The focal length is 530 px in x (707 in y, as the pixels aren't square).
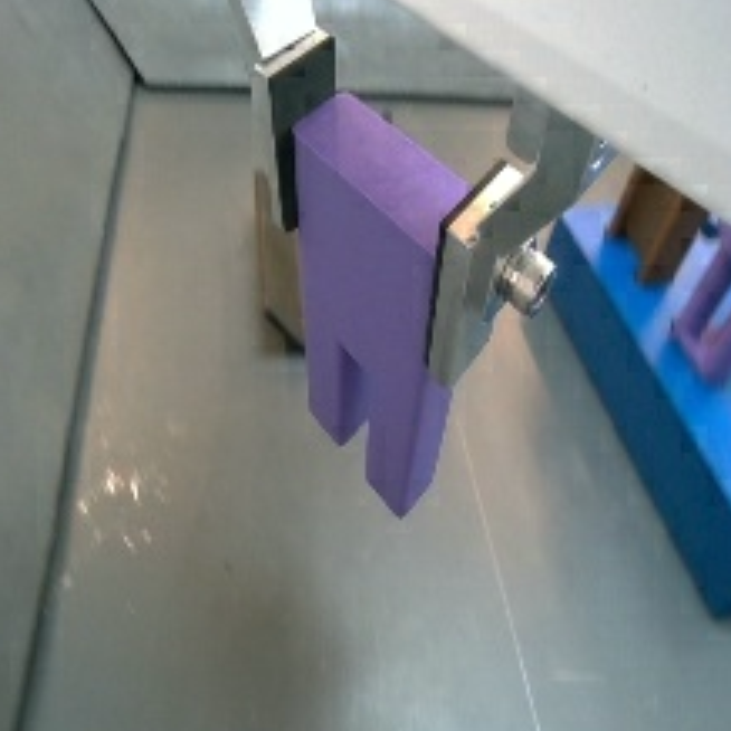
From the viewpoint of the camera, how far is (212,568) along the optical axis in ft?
0.945

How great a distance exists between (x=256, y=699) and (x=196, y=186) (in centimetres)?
32.8

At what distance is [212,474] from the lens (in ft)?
1.041

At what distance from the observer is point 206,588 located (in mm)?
282

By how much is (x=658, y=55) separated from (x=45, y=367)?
1.119 feet

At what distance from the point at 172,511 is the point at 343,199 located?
0.222m

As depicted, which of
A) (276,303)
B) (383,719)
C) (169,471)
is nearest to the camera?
(383,719)

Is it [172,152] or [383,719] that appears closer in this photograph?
[383,719]

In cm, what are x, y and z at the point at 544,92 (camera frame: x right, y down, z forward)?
(2.5, -2.9, 7.4)

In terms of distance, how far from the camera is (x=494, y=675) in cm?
27.7

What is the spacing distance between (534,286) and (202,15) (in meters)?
0.532

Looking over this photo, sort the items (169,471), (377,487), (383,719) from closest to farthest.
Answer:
(377,487)
(383,719)
(169,471)

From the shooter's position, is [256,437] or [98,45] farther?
[98,45]

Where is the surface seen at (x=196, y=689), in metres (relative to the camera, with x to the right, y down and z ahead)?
(-0.085, 0.121, 0.256)

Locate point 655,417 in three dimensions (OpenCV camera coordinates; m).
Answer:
(0.185, 0.025, 0.338)

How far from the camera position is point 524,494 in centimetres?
33.6

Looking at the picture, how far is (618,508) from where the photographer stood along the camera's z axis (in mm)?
339

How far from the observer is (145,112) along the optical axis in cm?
50.6

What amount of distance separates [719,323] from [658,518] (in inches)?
4.38

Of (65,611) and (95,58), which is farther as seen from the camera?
(95,58)

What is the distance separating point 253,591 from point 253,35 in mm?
223

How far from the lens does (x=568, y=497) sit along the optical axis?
13.34 inches

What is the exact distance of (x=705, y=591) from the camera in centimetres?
31.1
